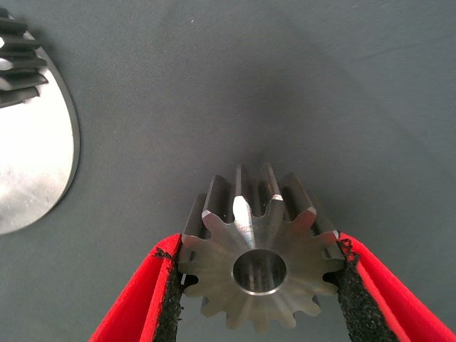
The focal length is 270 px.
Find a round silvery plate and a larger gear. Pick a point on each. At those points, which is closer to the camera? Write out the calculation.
Round silvery plate: pixel (38, 127), depth ≈ 13.4 cm
Larger gear: pixel (258, 256), depth ≈ 8.6 cm
Comparison: 8.6 < 13.4
Closer to the camera: larger gear
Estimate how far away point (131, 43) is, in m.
0.128
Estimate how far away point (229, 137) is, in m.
0.148
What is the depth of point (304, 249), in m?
0.077
